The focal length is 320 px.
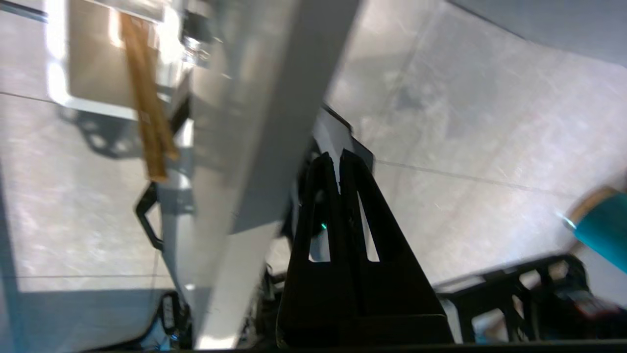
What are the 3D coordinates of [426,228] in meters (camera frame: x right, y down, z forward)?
(0.517, 0.217, 1.433)

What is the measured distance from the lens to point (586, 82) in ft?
3.809

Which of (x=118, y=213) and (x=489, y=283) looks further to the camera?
(x=118, y=213)

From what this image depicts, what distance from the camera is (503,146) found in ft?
4.093

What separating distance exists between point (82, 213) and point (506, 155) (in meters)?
1.502

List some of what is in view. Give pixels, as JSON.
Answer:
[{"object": "chopsticks", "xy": [147, 108]}, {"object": "pull-out dish rack", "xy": [254, 122]}]

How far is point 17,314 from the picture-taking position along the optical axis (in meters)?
1.034

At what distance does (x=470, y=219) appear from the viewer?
1487 millimetres

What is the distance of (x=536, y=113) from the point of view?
1186mm

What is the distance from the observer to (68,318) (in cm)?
111.5

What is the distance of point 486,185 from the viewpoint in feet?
4.477

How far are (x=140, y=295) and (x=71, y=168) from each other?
568 mm

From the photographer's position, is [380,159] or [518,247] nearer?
[380,159]

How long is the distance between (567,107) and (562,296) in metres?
1.108

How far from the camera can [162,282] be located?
114.9 cm

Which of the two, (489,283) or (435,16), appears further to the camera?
(435,16)

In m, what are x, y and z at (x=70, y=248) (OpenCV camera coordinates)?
(-0.721, 0.203, 0.949)

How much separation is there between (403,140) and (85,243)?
105.9 cm
